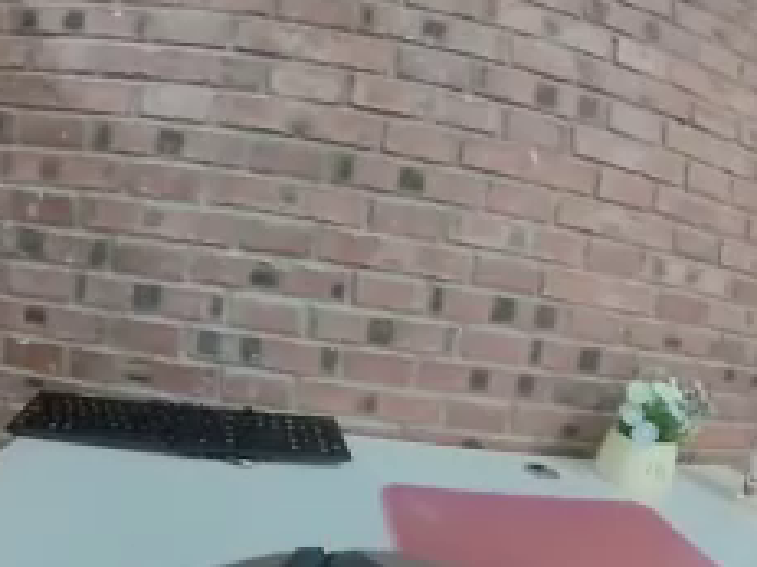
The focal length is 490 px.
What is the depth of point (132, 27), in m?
0.65
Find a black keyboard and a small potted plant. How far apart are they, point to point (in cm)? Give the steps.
Black keyboard: at (152, 427), depth ≈ 61.4 cm
Small potted plant: at (663, 414), depth ≈ 63.6 cm
Difference in the image plane ≈ 71.8 cm
Depth difference = 63.6 - 61.4 = 2.2 cm
Distance = √(difference in the image plane² + depth difference²) = √(71.8² + 2.2²) = 71.8 cm
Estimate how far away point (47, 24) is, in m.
0.64
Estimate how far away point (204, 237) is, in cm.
71.1
